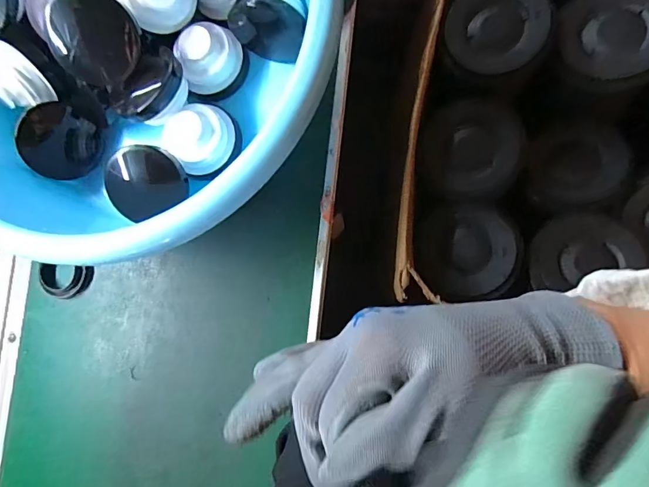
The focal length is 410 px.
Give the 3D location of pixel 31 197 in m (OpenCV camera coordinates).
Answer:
(-0.289, -0.045, 0.408)

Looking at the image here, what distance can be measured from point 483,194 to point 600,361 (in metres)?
0.32

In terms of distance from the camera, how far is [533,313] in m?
0.21

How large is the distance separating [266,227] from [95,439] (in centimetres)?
29.4

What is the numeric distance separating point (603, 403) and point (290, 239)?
0.33 meters

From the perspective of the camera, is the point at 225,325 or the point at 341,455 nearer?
the point at 341,455

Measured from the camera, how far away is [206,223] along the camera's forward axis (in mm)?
305

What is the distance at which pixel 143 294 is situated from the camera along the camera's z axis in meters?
0.44

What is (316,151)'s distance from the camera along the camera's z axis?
0.42 metres

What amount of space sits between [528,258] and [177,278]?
0.40 metres

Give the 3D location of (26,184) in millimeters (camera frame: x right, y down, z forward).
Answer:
(-294, -58, 408)

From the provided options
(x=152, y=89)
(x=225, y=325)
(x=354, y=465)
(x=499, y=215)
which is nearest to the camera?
(x=354, y=465)

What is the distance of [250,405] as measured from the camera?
0.753ft

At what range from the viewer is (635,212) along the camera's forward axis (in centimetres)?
49.8

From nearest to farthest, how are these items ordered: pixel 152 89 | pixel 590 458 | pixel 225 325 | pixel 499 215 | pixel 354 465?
pixel 590 458, pixel 354 465, pixel 152 89, pixel 225 325, pixel 499 215

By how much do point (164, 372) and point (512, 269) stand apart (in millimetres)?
402

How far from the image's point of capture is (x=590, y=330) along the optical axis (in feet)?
0.66

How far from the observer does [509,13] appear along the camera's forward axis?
1.487 ft

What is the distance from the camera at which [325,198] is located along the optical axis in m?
0.42

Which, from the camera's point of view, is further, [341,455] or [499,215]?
[499,215]

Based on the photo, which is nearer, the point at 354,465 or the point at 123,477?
the point at 354,465

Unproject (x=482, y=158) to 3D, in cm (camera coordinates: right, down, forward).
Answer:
(18.5, -9.9, 48.4)

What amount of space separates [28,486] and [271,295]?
0.34 metres
